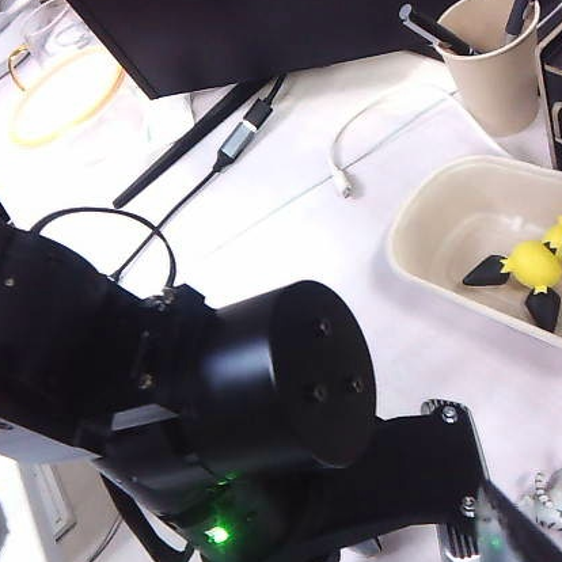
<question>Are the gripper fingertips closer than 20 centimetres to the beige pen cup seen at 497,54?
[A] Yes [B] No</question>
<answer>B</answer>
